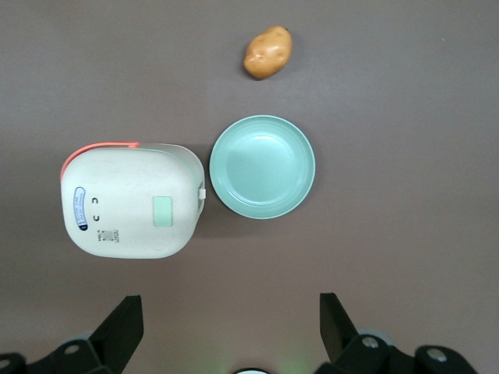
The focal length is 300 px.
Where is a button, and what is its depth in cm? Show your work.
Pixel: (162, 211)
Edge pixels: (162, 196), (162, 227)
Apparent size = 227 - 196 = 31 px
True size ≈ 4.4 cm
Depth = focal length × true size / apparent size = 300 × 4.4 / 31 = 42.6 cm
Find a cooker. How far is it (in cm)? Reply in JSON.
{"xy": [133, 199], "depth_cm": 41.0}
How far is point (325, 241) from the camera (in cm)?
62.2
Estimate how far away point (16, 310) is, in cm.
65.3
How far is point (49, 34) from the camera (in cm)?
53.6
